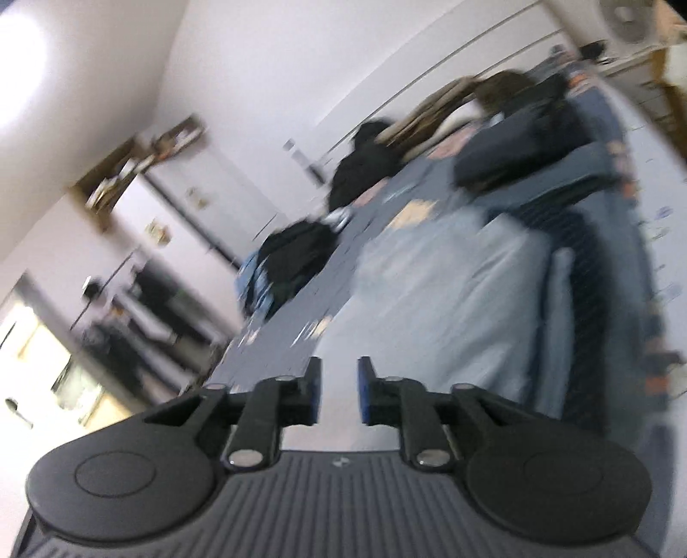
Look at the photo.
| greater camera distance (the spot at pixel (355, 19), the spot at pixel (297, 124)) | the spot at pixel (297, 124) |
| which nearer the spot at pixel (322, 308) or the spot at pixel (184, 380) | the spot at pixel (322, 308) |
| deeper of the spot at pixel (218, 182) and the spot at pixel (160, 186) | the spot at pixel (218, 182) |
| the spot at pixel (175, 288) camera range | 2.33 m |
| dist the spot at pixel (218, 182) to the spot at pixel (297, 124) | 0.96 m |
